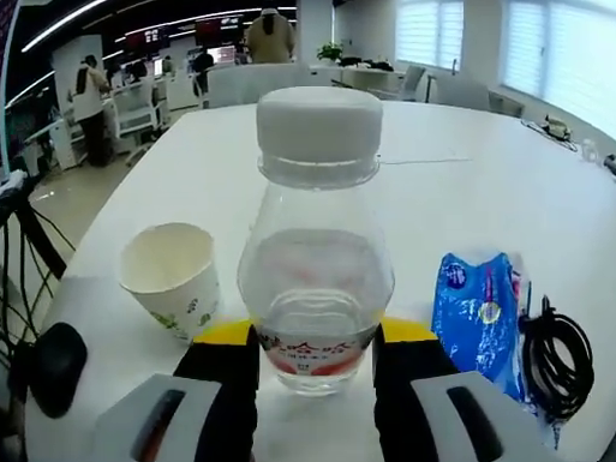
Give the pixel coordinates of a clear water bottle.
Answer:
(315, 271)

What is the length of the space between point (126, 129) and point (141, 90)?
442 millimetres

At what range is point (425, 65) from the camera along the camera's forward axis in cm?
284.6

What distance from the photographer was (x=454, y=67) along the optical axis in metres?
2.29

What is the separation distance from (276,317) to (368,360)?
0.409ft

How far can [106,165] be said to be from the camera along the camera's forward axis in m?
2.35

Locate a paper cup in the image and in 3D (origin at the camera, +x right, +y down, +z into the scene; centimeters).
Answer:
[173, 277], at (-10.3, 3.8, 17.3)

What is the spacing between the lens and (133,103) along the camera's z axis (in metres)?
1.99

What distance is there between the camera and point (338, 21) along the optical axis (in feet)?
15.69

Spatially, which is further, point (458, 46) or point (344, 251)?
point (458, 46)

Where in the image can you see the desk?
(489,187)

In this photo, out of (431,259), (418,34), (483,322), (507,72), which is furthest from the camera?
(418,34)

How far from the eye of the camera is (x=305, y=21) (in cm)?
411.8

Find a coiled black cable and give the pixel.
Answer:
(558, 343)

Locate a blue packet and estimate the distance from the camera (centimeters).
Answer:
(477,307), 15.6 centimeters

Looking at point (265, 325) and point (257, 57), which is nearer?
point (265, 325)

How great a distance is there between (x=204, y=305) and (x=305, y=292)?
0.349 feet

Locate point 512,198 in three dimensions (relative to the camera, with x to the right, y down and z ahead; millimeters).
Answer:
(358, -48, 336)

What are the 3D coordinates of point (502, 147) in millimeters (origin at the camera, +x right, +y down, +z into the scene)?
(573, -234, 553)

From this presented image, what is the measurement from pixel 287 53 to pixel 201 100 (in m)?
1.03

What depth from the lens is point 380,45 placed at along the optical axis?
3.67 m

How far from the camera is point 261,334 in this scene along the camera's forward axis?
0.09m
